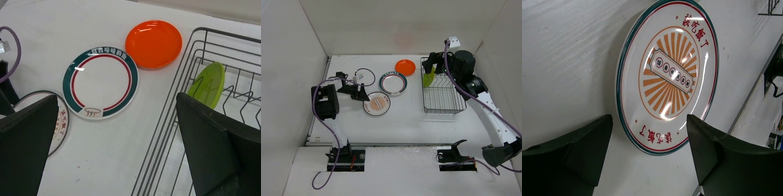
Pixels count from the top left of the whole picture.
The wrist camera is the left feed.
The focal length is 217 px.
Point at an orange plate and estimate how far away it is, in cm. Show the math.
Location: (153, 43)
Opposite edges: (125, 44), (182, 44)
Apparent size = 182 - 125 = 57 px
True size ≈ 15.0 cm
Depth = focal length × true size / apparent size = 217 × 15.0 / 57 = 57.1 cm
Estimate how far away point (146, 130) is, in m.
0.491
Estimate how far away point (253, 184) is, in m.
0.063
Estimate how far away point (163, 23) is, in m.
0.595
